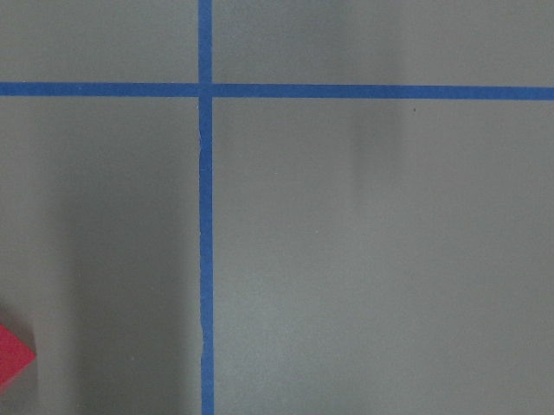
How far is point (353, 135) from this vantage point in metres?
0.308

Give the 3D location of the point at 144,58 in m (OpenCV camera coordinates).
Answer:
(-0.099, -0.110, 0.296)

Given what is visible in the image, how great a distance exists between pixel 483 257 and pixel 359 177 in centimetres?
12.1

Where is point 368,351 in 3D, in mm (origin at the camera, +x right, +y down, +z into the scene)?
(74, 119, 325)

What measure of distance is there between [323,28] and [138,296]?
0.250 m

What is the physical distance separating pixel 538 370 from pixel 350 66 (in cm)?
29.6

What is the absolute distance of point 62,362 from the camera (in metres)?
0.315

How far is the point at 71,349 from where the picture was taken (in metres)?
0.314

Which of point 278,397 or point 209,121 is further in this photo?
point 278,397

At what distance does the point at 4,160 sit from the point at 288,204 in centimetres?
21.7

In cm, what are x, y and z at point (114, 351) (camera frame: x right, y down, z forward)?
(-12.9, 11.5, 31.6)

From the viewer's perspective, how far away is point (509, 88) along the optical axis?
310 mm

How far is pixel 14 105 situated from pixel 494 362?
0.429 meters

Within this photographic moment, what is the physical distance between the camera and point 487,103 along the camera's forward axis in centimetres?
31.0

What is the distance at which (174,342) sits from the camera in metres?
0.318

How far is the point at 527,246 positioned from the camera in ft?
1.058

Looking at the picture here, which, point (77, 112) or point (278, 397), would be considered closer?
point (77, 112)

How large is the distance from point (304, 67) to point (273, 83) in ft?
0.084

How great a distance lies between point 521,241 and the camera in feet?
1.056

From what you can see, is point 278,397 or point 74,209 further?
point 278,397

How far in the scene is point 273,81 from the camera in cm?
30.2
